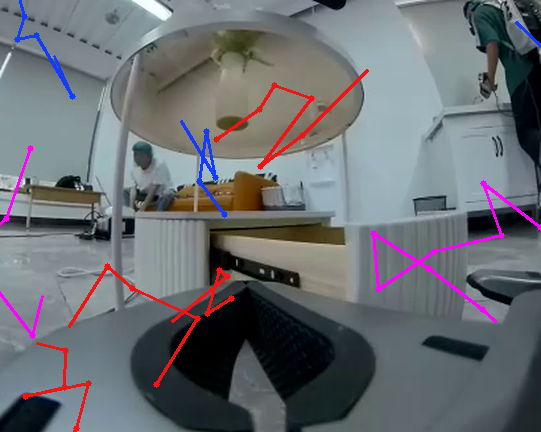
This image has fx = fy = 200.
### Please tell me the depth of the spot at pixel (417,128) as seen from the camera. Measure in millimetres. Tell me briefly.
Roughly 1503 mm from the viewpoint.

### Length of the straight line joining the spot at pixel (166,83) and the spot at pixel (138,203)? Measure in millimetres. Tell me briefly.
The distance is about 2079 mm.

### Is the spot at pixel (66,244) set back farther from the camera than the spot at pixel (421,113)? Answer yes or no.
No.

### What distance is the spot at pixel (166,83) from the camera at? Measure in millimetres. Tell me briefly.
Maybe 273 mm.

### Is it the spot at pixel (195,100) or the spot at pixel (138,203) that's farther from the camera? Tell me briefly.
My answer is the spot at pixel (138,203).

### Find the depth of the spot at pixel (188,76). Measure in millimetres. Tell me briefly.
272 mm.

